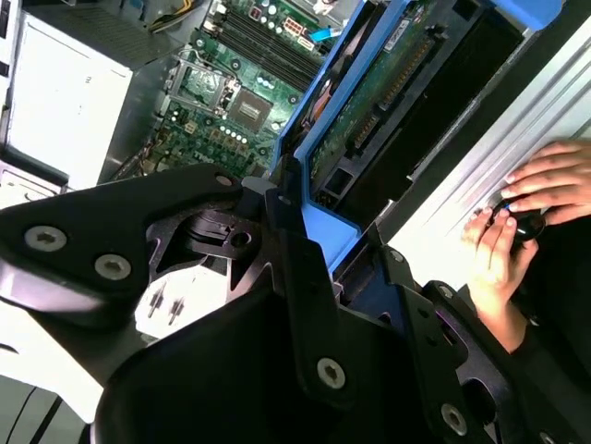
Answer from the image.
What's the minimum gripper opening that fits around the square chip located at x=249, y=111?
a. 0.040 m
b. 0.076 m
a. 0.040 m
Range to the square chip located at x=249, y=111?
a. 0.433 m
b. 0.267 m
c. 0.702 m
a. 0.433 m
